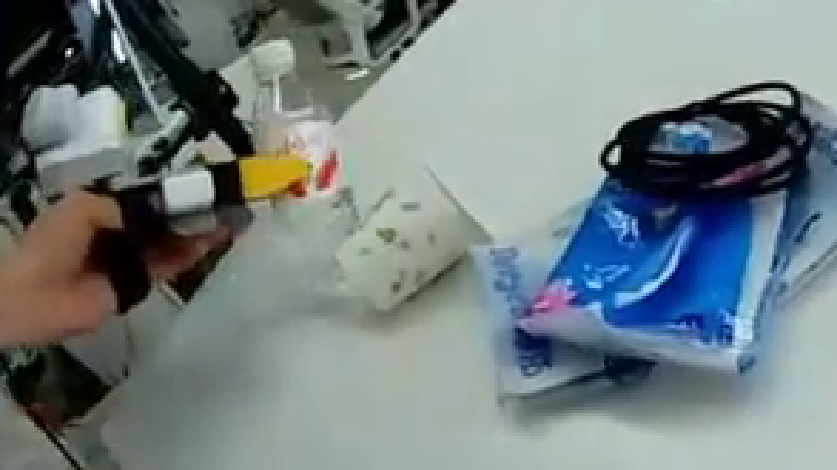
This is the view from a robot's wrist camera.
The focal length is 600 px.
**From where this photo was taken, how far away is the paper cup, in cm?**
34.0

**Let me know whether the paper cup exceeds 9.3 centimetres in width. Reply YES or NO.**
NO.

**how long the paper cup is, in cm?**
8.2

